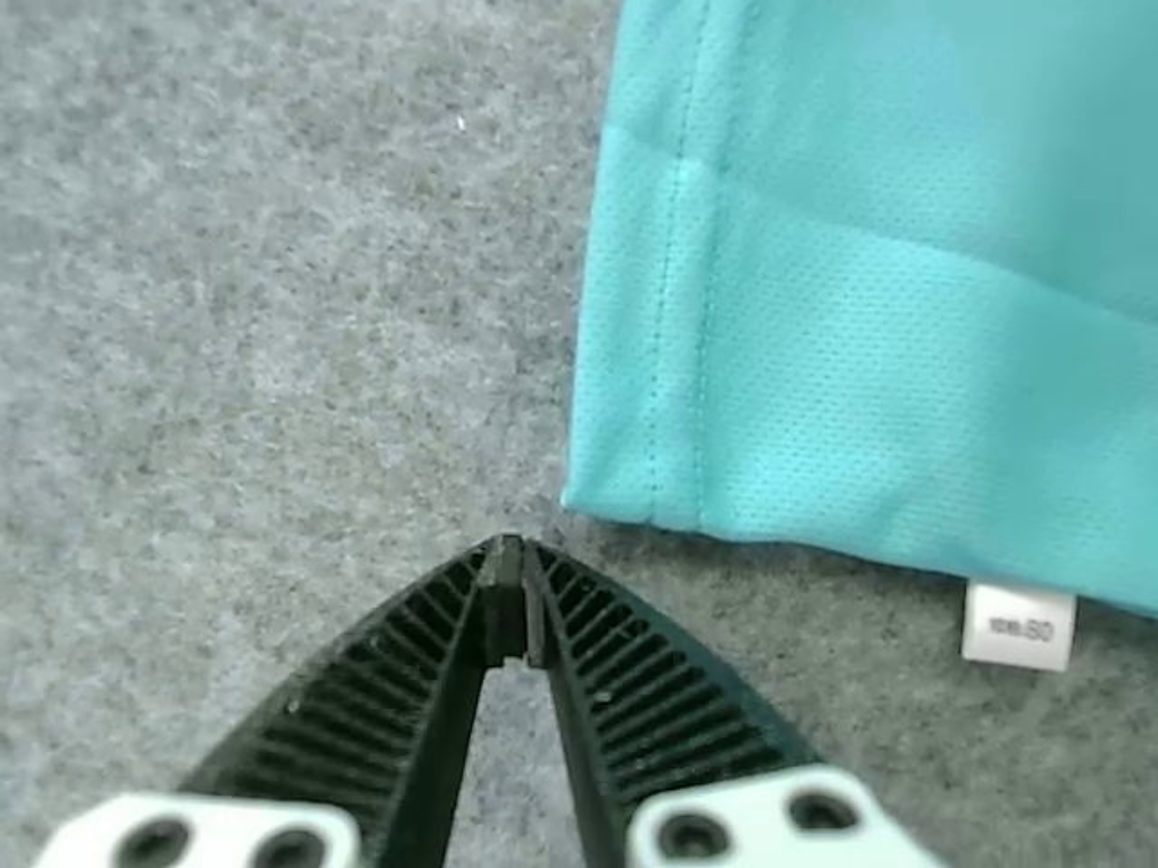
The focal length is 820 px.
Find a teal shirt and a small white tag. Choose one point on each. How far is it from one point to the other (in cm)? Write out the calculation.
Teal shirt: at (871, 311), depth ≈ 11.5 cm
Small white tag: at (1015, 624), depth ≈ 12.0 cm
Difference in the image plane ≈ 5.0 cm
Depth difference = 12.0 - 11.5 = 0.5 cm
Total distance = √(difference in the image plane² + depth difference²) = √(5.0² + 0.5²) = 5.0 cm
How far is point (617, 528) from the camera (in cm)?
13.1
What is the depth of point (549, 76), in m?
0.128
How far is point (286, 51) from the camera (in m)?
0.132
